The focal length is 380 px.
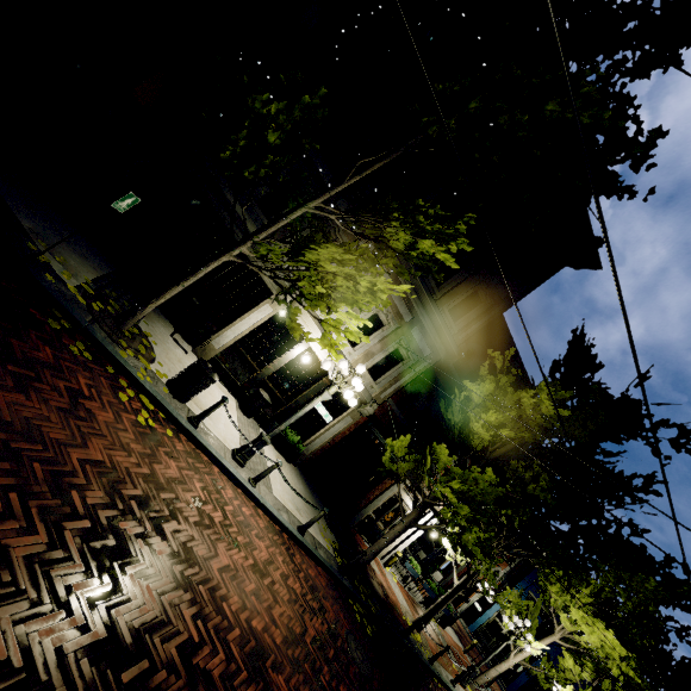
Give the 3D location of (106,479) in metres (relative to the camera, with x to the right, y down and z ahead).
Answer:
(-2.95, 1.66, 4.83)

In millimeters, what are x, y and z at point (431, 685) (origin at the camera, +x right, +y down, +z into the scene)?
(2719, 10569, 11678)

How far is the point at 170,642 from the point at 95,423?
2.93m

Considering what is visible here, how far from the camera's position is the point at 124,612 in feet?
12.4

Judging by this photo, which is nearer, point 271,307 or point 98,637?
point 98,637

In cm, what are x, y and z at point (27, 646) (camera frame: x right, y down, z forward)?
(-233, 222, 289)

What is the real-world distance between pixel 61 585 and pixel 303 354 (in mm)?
9652

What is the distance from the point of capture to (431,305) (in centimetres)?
1331

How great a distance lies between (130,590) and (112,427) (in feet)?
7.98

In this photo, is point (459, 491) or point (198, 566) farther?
point (459, 491)

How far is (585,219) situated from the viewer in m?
13.9

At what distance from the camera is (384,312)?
13194mm

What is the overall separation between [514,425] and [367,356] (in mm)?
5264

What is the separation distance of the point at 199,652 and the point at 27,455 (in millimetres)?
2828

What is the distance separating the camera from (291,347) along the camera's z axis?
12.6 metres

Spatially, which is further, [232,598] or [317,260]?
[317,260]

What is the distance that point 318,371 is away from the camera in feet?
43.2

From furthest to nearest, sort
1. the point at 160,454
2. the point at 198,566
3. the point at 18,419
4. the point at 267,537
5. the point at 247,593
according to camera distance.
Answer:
the point at 267,537 → the point at 160,454 → the point at 247,593 → the point at 198,566 → the point at 18,419

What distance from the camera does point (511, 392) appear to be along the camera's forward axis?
37.5 feet

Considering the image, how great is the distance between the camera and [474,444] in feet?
36.0

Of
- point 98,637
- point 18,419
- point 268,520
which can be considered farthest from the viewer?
point 268,520

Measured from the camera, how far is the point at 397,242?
8185 mm

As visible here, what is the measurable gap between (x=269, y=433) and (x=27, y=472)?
5.31 metres
